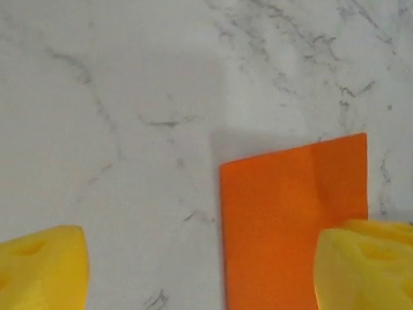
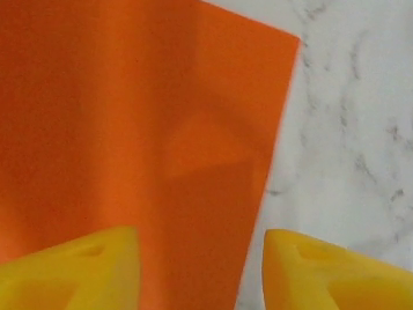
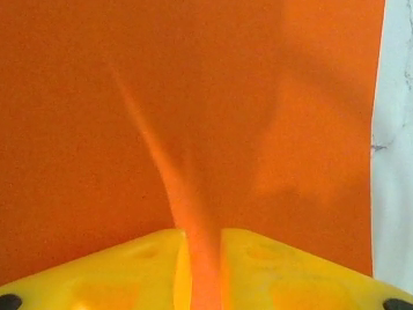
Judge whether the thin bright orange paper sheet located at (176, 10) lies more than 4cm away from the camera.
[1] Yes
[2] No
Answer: [1]
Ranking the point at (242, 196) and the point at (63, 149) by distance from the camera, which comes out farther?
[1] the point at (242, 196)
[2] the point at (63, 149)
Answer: [1]
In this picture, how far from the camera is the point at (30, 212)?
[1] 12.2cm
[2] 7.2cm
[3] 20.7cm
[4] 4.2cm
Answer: [2]
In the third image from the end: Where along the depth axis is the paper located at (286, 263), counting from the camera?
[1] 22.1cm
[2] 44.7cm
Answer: [1]
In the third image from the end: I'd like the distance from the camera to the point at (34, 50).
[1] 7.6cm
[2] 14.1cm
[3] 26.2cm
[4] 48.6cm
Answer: [2]
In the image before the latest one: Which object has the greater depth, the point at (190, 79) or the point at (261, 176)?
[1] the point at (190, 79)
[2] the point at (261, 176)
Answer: [2]
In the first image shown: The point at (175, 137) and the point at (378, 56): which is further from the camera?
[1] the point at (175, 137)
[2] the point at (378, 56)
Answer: [2]
